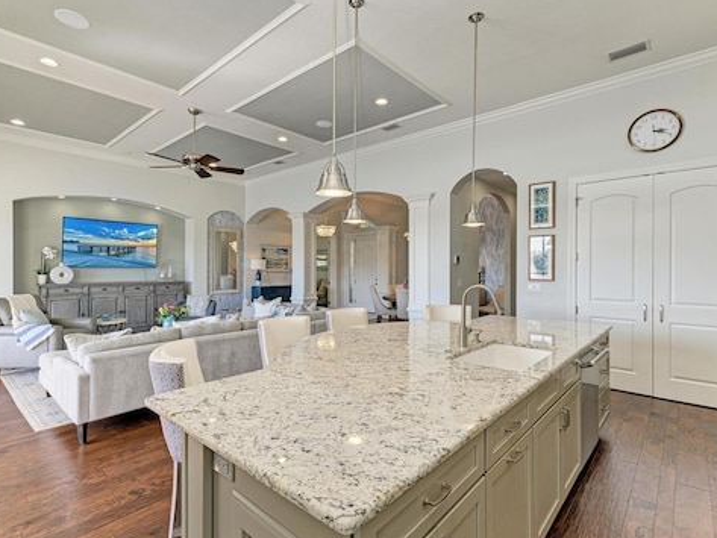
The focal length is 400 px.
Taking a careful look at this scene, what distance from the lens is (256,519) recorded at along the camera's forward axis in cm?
103

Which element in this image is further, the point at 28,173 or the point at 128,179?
the point at 128,179

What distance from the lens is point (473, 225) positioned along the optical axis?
3922 mm

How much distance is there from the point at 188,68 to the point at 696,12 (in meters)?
4.35

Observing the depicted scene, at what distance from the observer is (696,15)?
320 cm

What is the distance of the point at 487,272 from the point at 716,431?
20.9ft

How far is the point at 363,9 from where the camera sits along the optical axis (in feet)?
9.82

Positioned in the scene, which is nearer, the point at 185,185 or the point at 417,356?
the point at 417,356

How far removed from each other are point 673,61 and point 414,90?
95.0 inches

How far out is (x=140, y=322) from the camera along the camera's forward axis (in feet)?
24.9

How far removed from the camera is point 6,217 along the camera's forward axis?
580 centimetres

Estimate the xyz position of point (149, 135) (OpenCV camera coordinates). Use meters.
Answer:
(-3.15, -2.00, 5.82)

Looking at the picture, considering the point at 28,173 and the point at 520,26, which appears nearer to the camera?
the point at 520,26

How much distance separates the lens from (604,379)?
3.01 metres

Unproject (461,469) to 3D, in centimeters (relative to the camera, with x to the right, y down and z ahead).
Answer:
(30, 59, 119)

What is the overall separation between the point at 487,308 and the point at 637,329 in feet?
15.7

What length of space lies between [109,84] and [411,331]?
4144 millimetres

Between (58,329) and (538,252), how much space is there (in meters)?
5.70

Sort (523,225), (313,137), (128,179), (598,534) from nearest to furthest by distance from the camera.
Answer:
(598,534), (523,225), (313,137), (128,179)

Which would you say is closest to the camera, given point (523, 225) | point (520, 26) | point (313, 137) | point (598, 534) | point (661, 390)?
point (598, 534)

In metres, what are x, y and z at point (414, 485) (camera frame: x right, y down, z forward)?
(0.13, 0.53, 0.98)

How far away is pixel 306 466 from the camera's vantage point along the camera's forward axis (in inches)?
37.4

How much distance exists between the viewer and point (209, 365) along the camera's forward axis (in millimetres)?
3632
